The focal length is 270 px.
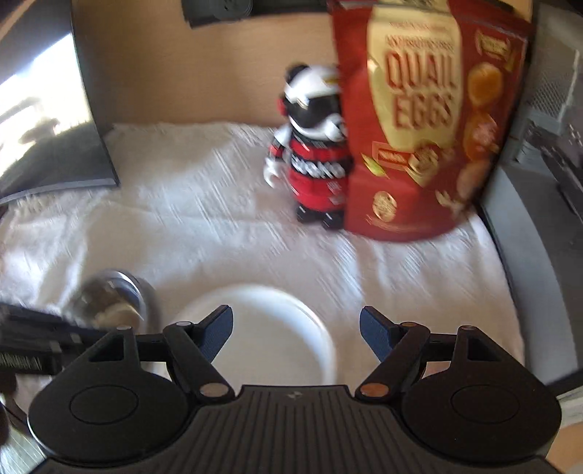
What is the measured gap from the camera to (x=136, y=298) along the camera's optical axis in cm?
32.3

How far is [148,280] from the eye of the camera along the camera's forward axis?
379 millimetres

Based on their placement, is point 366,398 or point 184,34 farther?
point 184,34

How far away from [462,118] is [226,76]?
356 millimetres

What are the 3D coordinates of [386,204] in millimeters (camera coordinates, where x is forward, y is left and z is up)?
(330, -116, 52)

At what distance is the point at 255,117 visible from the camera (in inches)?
16.94

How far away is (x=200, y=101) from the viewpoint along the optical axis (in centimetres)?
41.4

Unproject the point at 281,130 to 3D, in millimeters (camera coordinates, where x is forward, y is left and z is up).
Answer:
(331, 17, 149)

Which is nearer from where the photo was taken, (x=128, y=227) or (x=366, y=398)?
(x=366, y=398)

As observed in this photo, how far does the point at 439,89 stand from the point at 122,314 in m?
0.486

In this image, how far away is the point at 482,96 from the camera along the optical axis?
0.224m

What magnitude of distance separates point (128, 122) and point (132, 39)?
7.37 inches

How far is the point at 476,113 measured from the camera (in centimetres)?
23.7

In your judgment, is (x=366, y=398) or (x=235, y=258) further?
(x=235, y=258)

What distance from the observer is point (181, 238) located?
0.419 metres

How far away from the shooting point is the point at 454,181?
29.6 cm

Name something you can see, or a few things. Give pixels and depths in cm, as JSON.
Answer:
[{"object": "quail-egg snack bag", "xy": [430, 120], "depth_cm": 22.9}]

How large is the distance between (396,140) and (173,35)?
15.15 inches
